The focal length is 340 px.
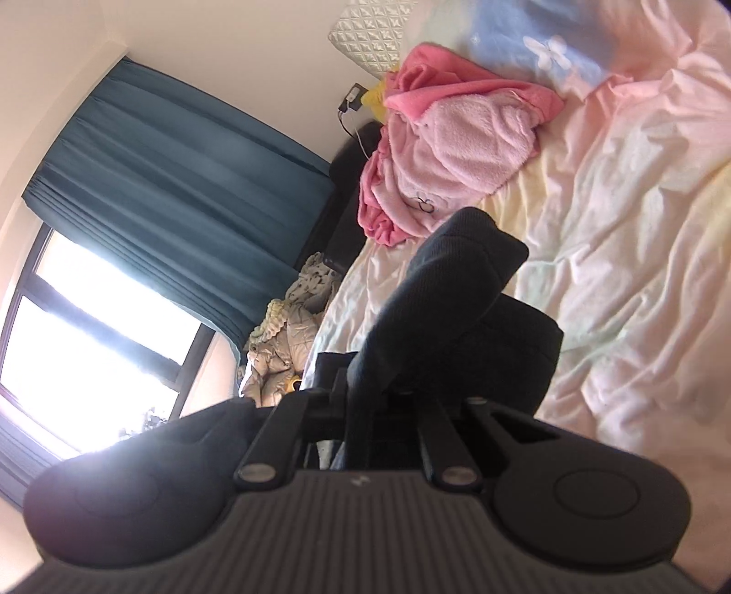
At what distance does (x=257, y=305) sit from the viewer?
5.810 feet

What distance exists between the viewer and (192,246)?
1.64 m

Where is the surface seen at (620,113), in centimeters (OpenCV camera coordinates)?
(31.9, -21.9, 27.7)

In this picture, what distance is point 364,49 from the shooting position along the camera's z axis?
0.95 metres

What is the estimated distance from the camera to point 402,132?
66.8 cm

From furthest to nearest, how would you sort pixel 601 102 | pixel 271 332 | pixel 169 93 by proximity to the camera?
pixel 169 93, pixel 271 332, pixel 601 102

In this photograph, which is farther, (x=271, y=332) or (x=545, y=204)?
(x=271, y=332)

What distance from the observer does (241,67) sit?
1.36 metres

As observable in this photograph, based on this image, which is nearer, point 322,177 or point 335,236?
point 335,236

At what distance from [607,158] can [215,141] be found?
1952mm

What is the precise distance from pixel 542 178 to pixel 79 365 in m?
2.37

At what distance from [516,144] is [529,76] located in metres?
0.11

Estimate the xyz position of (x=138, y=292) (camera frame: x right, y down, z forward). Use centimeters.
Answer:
(-129.0, -0.5, 169.9)

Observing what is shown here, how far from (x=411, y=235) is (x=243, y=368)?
118.8 cm

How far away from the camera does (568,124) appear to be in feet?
1.16

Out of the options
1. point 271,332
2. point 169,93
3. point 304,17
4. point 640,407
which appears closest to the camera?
point 640,407

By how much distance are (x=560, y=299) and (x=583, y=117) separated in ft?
0.83

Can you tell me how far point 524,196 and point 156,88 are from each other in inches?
85.29

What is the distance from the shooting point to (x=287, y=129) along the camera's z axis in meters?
1.80

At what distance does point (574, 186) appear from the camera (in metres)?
0.34

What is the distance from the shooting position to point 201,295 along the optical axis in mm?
1645

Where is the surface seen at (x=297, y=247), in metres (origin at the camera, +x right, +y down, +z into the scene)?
(-0.344, -0.259, 1.900)

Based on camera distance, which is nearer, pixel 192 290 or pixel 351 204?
pixel 351 204
